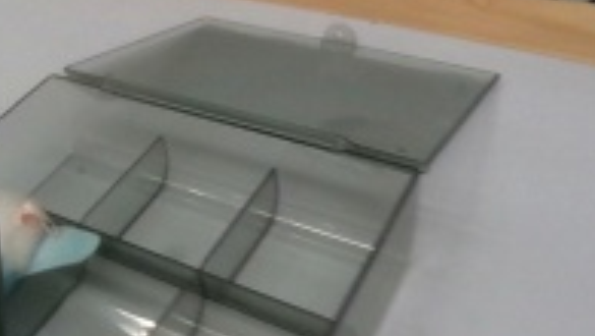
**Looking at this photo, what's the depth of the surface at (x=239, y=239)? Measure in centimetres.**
Somewhere near 26.4 centimetres.

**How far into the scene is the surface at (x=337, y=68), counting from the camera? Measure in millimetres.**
It's roughly 373 millimetres from the lens.

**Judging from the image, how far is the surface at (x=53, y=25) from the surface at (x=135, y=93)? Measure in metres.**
approx 0.183 metres

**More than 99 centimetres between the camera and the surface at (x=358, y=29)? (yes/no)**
no

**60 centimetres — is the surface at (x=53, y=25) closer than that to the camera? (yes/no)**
yes

